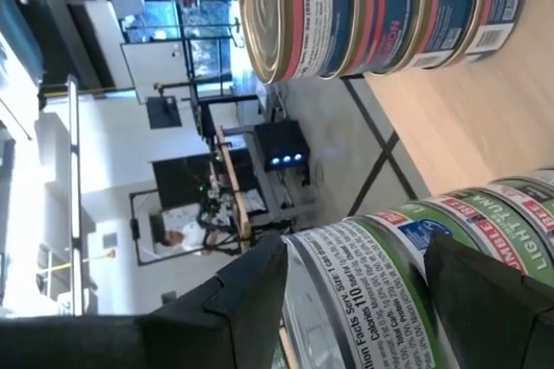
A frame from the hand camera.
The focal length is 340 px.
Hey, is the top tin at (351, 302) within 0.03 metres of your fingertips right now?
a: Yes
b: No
a
